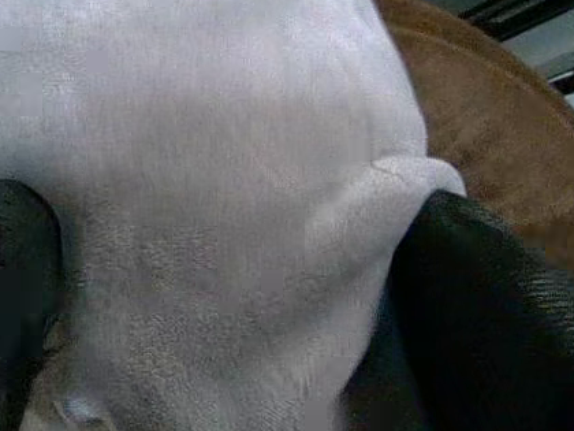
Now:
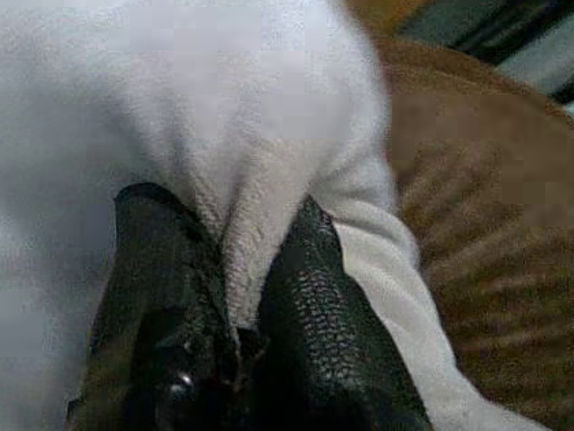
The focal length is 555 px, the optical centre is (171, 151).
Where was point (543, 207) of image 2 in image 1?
[523, 191]
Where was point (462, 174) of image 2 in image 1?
[453, 147]
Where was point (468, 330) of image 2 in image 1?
hidden
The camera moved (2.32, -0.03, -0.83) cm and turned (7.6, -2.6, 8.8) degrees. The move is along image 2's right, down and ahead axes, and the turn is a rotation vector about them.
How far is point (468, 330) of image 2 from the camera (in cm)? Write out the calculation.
Same point in image 1: hidden, so can't triangulate
Depth by eye: about 57.8 cm
